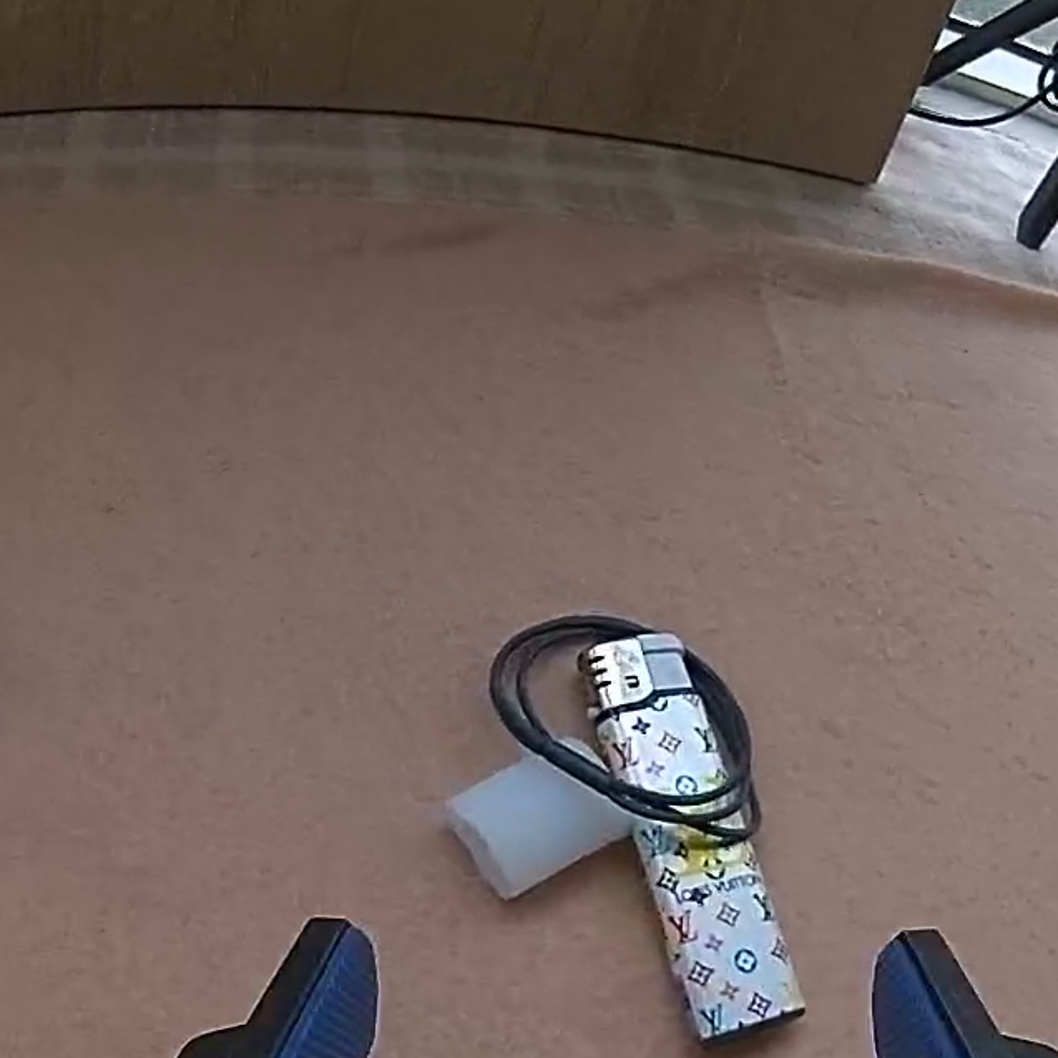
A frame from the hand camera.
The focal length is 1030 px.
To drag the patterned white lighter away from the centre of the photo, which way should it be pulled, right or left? right
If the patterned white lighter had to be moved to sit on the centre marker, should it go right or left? left
